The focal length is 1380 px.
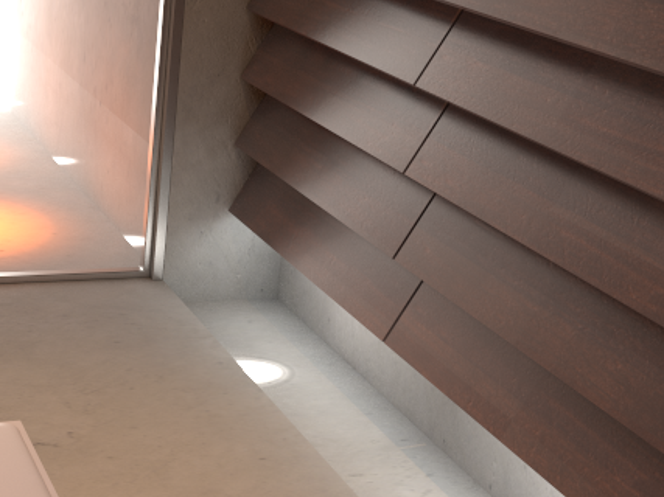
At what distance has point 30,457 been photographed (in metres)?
1.67

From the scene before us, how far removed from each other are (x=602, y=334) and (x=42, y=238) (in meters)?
1.82

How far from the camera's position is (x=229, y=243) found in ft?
12.7

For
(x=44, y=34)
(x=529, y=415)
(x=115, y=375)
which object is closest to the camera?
(x=529, y=415)

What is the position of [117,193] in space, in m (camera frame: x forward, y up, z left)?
(3.73, 0.15, 0.58)

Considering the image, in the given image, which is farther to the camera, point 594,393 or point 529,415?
point 529,415

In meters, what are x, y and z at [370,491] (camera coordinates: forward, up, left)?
(2.92, -0.51, -0.08)

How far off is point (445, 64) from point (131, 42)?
114 centimetres

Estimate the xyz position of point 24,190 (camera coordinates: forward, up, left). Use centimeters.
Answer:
(362, 15, 81)

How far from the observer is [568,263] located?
2.37 m

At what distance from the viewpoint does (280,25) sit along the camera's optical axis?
12.1 ft

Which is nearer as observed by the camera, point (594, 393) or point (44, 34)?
point (594, 393)

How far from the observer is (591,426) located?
2421 mm

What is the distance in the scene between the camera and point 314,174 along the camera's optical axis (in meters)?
3.37

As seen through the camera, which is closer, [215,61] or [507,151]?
[507,151]

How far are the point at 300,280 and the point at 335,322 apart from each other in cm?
24

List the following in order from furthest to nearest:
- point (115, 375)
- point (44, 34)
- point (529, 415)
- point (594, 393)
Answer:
point (44, 34)
point (115, 375)
point (529, 415)
point (594, 393)

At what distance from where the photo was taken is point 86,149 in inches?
144

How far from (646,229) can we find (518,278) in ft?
1.27

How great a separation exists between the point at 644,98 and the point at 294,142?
1.40 metres

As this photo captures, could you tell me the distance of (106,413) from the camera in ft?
9.78

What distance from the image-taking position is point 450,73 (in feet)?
9.01

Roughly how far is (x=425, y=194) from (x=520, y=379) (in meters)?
0.53
